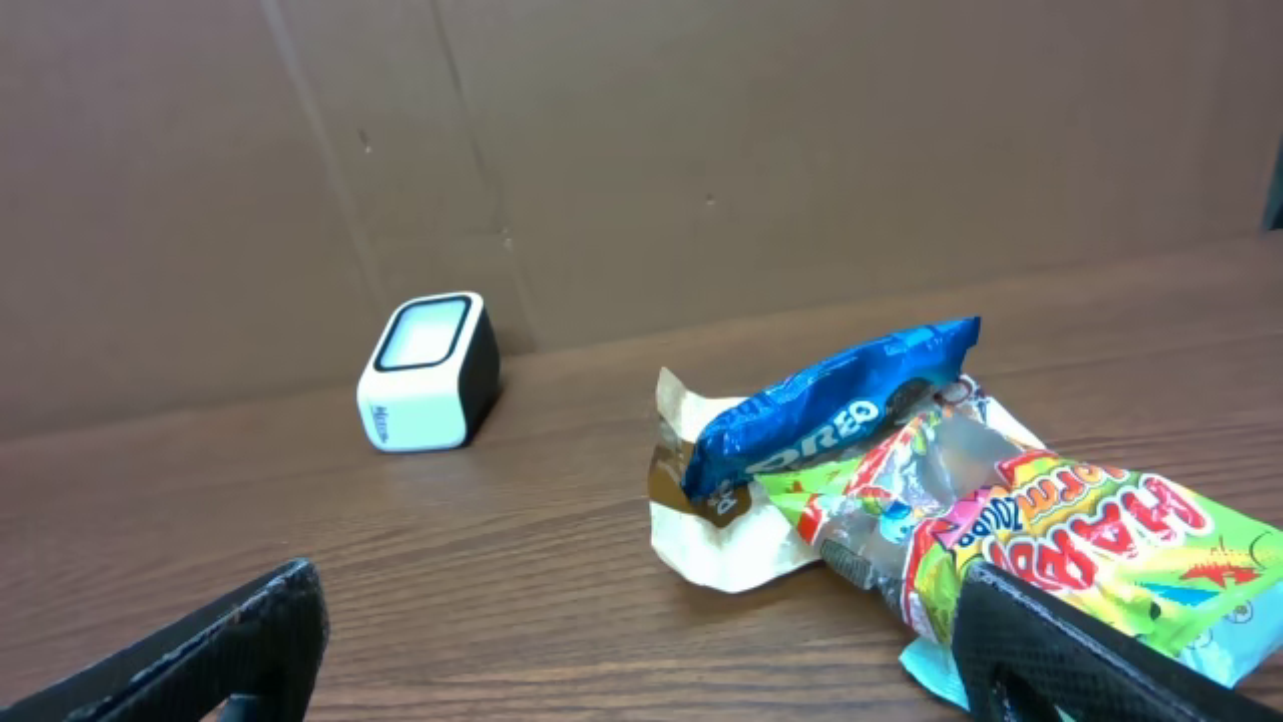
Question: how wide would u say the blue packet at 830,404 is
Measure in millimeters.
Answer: 46 mm

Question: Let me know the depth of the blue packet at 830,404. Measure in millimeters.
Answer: 352 mm

